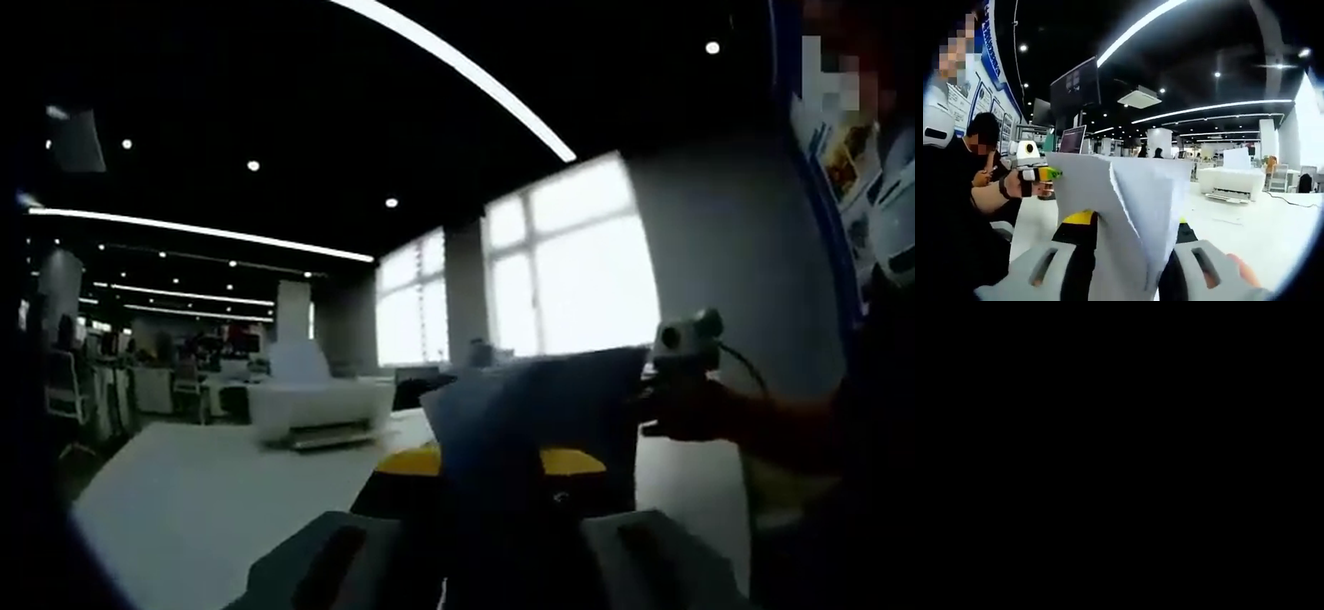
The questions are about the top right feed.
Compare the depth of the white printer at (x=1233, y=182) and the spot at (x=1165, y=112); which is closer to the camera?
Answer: the white printer at (x=1233, y=182)
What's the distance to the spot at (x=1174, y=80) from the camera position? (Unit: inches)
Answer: approx. 109.0 in
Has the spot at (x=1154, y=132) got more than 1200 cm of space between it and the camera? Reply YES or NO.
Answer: NO
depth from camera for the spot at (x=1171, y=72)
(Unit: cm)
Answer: approx. 249.7 cm
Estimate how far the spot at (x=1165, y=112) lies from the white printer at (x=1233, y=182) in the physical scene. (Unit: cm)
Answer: approx. 465.9 cm
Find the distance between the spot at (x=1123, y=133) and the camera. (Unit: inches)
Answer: approx. 216.3 in
